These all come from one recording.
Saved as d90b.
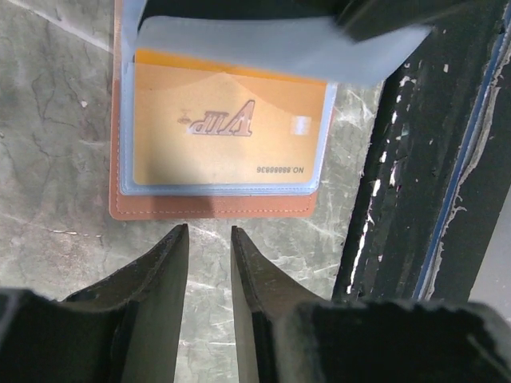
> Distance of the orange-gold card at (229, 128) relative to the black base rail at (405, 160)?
They're about 11.8 centimeters apart.
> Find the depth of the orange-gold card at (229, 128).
Looks like 14.8 centimeters.
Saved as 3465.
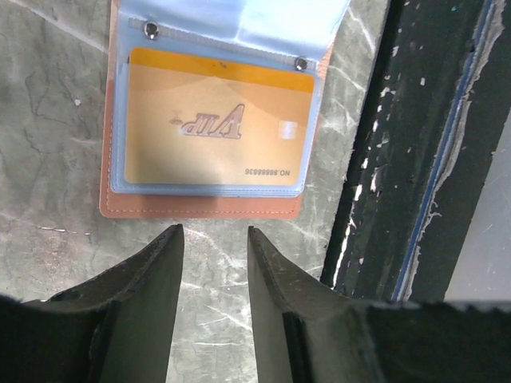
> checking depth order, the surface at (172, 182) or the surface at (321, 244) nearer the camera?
The surface at (172, 182), I think.
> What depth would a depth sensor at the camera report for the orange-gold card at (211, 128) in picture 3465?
The orange-gold card at (211, 128) in picture 3465 sits about 15.1 centimeters away.
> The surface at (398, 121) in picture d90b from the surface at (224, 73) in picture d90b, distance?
Straight line: 11.1 centimeters.
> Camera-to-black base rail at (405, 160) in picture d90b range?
Around 21.2 centimeters.
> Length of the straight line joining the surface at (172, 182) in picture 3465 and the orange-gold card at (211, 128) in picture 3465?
The distance is about 2.9 centimeters.
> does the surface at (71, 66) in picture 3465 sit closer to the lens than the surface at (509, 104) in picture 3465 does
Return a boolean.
true
